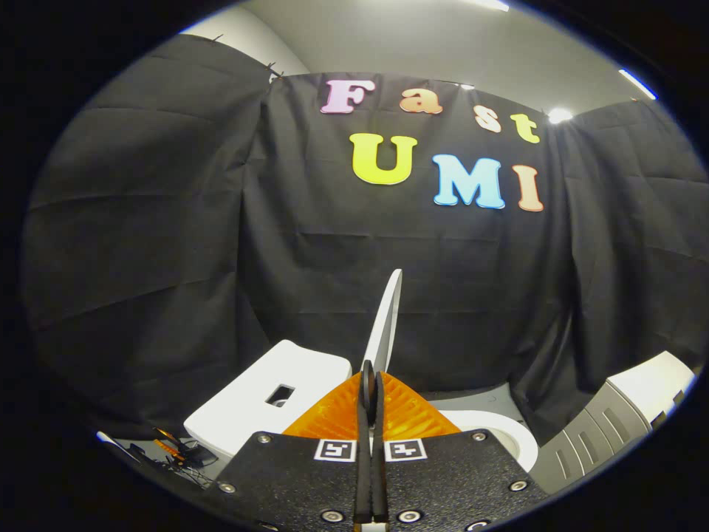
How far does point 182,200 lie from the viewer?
727mm

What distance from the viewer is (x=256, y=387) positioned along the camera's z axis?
1.068 ft

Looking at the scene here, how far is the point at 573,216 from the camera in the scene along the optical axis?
904 millimetres

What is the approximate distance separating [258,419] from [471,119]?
1697 mm

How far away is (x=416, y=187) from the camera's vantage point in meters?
1.112

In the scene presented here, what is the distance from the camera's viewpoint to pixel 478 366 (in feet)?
3.448

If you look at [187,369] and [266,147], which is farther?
[266,147]

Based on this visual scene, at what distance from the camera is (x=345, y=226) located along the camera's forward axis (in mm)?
1114

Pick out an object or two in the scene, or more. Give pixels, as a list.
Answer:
- toilet lid (385, 325)

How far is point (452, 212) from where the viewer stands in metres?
1.088

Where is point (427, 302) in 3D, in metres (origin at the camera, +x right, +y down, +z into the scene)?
(0.334, 0.193, 1.068)

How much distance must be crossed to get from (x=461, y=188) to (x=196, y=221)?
4.030ft

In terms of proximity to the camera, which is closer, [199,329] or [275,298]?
[199,329]

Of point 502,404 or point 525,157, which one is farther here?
point 525,157

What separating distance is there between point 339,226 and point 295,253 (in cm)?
25.2

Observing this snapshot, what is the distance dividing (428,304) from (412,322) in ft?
0.397

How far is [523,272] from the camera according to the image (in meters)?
1.043

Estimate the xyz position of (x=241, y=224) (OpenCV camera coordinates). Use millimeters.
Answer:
(-541, -225, 1050)
